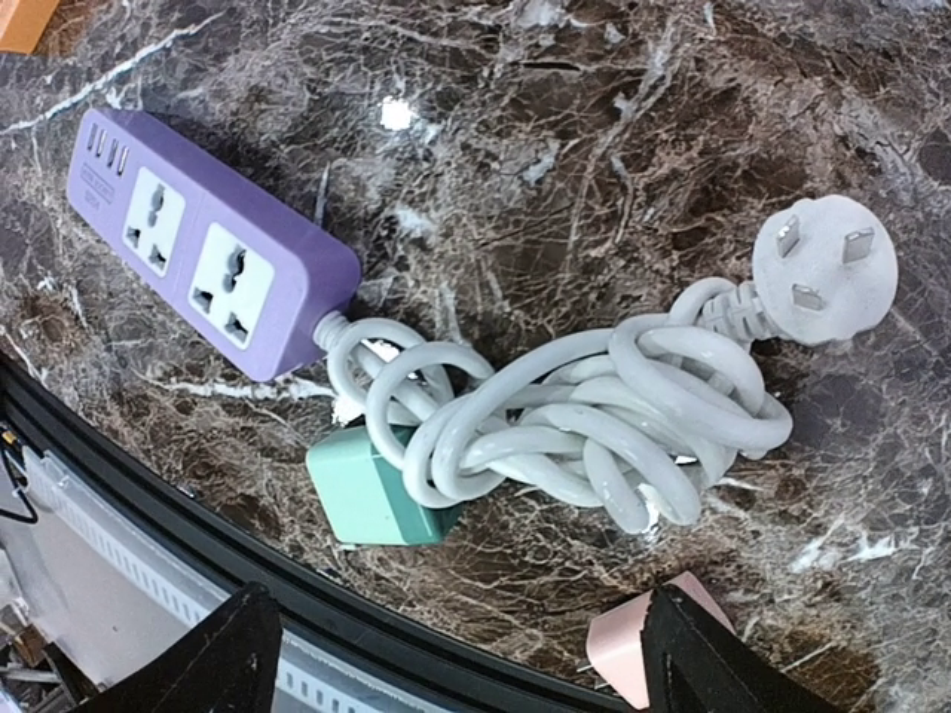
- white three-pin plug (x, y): [825, 268]
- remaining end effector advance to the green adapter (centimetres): 6.7
